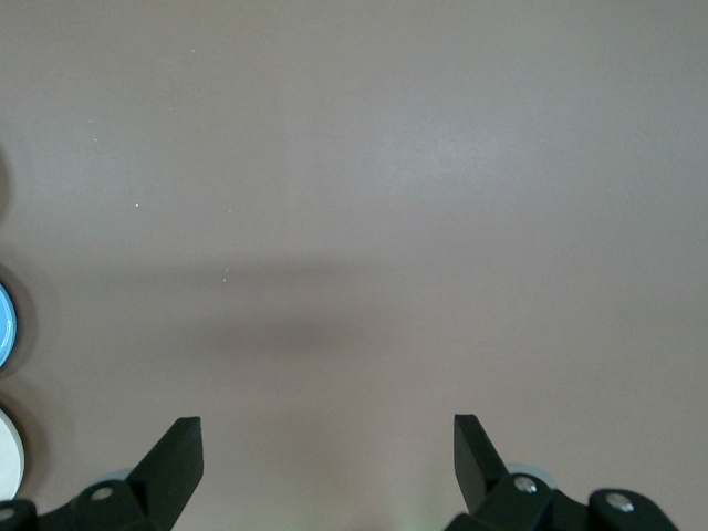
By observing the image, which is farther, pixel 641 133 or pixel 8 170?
pixel 8 170

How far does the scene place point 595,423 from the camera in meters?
0.621

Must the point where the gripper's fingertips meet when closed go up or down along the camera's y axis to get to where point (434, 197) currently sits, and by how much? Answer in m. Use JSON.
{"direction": "up", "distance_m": 0.154}

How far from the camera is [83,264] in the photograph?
613 mm

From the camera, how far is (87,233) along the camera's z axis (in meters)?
0.605

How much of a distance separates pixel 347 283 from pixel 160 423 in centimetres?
36.1

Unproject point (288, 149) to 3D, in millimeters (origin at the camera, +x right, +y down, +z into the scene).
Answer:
(-92, -158, 576)

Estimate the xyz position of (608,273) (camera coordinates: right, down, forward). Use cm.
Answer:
(34.7, 0.9, 58.6)

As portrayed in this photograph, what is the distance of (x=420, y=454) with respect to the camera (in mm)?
641

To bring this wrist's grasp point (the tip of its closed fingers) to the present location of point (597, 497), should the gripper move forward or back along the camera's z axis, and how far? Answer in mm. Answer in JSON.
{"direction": "back", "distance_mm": 65}

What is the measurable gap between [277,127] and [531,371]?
0.493 meters

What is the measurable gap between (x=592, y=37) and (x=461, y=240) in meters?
0.303

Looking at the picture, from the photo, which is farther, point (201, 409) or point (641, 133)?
point (201, 409)

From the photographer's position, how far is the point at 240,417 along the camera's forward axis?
64.1cm

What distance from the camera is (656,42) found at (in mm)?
536

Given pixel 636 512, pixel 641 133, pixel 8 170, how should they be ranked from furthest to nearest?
pixel 8 170, pixel 641 133, pixel 636 512

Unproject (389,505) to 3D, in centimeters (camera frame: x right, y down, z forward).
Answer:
(5.1, 36.7, 65.6)

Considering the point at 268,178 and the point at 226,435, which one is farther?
the point at 226,435

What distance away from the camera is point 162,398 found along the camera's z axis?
64.2cm

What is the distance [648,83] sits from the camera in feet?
1.785

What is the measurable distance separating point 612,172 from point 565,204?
2.83 inches

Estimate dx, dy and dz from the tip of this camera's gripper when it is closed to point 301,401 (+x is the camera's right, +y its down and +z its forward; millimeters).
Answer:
(-71, 139, 470)

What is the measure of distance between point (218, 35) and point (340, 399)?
52.8 cm

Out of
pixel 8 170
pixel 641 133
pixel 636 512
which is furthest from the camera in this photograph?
pixel 8 170

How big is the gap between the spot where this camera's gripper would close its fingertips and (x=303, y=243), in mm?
446

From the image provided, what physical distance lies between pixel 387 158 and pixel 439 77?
12.2 cm

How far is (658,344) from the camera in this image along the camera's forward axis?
1.964 feet
